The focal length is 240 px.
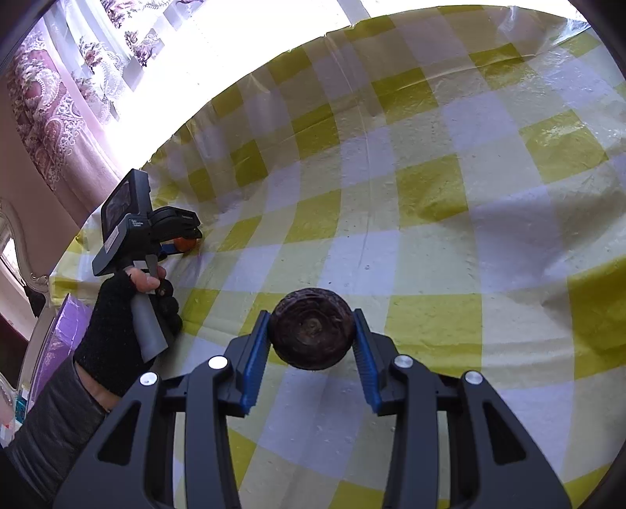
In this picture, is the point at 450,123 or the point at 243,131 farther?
the point at 243,131

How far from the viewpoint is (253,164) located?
0.31m

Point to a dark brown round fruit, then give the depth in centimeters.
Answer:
[311,333], 10.6 centimeters

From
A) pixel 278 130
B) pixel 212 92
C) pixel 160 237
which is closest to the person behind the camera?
pixel 160 237

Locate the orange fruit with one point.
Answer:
(187, 244)

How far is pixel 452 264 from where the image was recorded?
0.13 m

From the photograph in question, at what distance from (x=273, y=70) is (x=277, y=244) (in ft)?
0.74

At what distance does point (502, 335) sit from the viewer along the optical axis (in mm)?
89

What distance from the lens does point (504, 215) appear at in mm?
110

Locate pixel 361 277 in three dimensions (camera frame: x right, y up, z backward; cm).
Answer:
(3.3, -1.3, -16.2)

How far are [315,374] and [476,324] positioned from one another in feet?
0.31

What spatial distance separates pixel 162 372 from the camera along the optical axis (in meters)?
0.19

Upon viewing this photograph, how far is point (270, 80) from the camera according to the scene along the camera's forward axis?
0.24 metres

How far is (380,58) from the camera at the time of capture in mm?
179

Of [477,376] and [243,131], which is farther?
[243,131]

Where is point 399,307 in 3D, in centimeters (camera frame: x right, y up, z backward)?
(5.1, -2.9, -13.3)

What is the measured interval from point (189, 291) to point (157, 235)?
8.2 centimetres

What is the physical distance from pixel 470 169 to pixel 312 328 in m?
0.15

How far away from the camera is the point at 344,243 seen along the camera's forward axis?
0.19m
